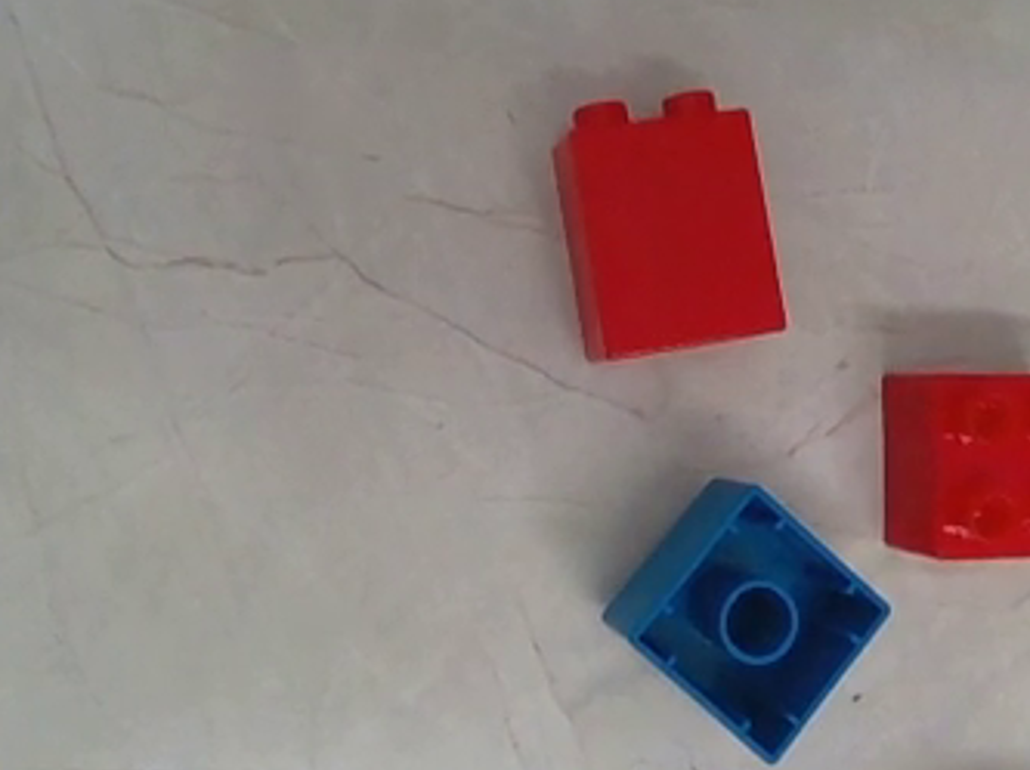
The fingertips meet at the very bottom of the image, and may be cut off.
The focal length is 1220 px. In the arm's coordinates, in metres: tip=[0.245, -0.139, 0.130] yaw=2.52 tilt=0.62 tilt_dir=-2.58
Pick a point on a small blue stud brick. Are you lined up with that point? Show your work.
Small blue stud brick: pixel (746, 616)
Going straight down, the gripper lands at: (413, 590)
Error right in the image: about 0.052 m
Error up in the image: about -0.004 m
Image right, in the arm's axes = (cos(yaw), sin(yaw)) = (cos(2.52), sin(2.52)) = (-0.813, 0.582)
Image up, in the arm's axes = (-sin(yaw), cos(yaw)) = (-0.582, -0.813)
Move = error right * image right + error up * image up = 0.052 * (-0.813, 0.582) + (-0.004) * (-0.582, -0.813) = (-0.040, 0.034) m
Goal = tip + move = (0.245, -0.139) + (-0.040, 0.034) = (0.205, -0.105) m
Distance to move = sqrt((-0.040)^2 + 0.034^2) = 0.052 m
Lined up (within 0.02 m)? 0.052 >= 0.02, so no
